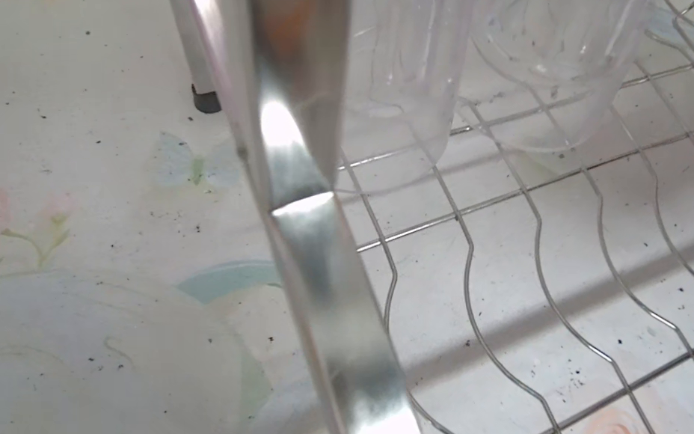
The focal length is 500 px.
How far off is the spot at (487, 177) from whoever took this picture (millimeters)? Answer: 273
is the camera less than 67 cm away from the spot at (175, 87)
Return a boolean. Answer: True
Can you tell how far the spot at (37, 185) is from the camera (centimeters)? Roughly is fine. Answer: 26
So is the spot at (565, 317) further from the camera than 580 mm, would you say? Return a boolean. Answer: False
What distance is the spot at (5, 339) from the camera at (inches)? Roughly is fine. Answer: 9
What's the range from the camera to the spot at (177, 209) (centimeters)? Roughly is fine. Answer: 26
